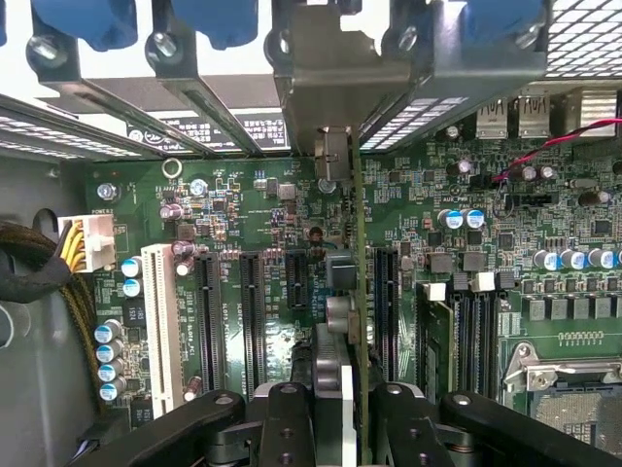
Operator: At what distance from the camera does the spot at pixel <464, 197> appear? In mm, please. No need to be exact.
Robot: It's roughly 176 mm from the lens.
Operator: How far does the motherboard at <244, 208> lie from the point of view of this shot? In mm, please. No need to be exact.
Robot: Approximately 174 mm.
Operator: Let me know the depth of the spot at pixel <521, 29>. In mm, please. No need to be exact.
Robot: Its depth is about 60 mm.
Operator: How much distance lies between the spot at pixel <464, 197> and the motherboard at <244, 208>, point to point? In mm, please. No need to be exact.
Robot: Roughly 101 mm in a straight line.
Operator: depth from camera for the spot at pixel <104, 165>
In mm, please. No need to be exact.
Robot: That's 171 mm.
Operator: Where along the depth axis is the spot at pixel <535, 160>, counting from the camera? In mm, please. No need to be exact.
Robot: Estimated at 173 mm.
